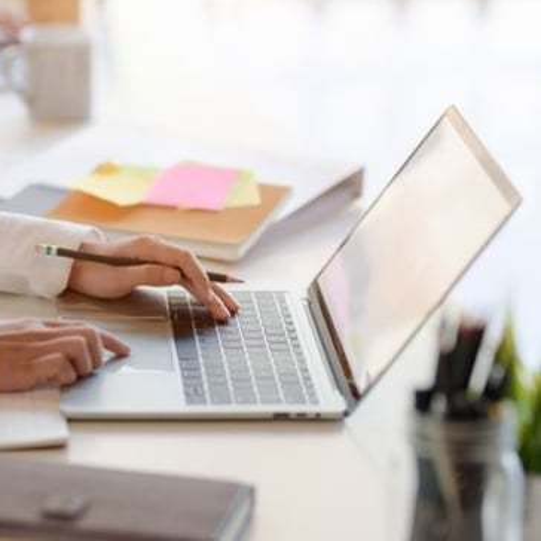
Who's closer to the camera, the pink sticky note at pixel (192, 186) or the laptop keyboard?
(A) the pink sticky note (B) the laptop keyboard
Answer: B
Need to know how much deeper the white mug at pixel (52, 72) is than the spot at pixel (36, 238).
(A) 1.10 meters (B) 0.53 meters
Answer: B
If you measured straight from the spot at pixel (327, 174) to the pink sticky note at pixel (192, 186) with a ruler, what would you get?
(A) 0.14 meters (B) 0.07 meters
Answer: A
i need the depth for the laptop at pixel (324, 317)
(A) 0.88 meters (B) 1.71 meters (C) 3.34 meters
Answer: B
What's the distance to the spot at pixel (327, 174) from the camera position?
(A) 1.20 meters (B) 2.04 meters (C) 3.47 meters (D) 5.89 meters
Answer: B
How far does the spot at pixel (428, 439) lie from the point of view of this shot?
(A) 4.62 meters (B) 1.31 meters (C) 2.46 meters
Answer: B
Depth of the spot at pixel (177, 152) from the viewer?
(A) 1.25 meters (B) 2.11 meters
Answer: B
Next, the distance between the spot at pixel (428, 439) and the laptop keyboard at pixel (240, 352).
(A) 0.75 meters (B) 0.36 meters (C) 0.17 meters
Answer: B
